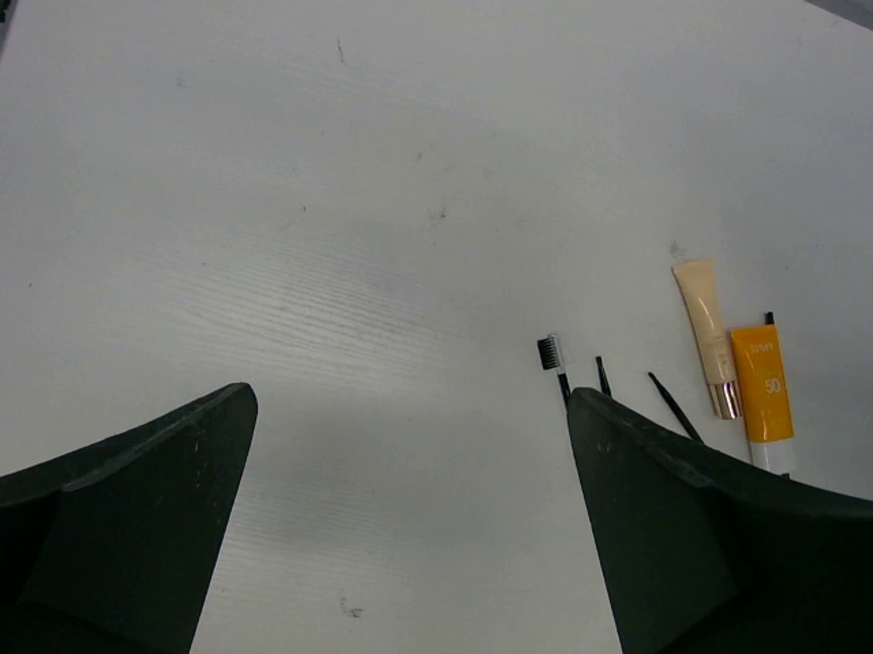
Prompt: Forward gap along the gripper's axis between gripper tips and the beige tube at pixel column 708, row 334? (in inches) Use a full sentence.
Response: The approach-axis offset between the TCP and the beige tube at pixel column 708, row 334 is 7.2 inches.

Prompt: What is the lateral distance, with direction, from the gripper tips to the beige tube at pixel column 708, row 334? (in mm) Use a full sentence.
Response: The side offset from the fingertips to the beige tube at pixel column 708, row 334 works out to 221 millimeters right.

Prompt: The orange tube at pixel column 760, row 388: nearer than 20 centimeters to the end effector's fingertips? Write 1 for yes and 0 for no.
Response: 0

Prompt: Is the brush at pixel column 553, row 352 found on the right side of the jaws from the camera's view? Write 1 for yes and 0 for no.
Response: 1

